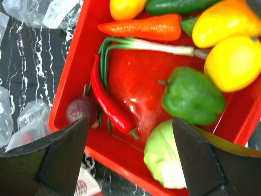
point (98, 52) depth from viewpoint = 31 centimetres
the chilli at (107, 102) to point (5, 73) straight line = 35 centimetres
distance camera to the chilli at (107, 102) = 29 centimetres
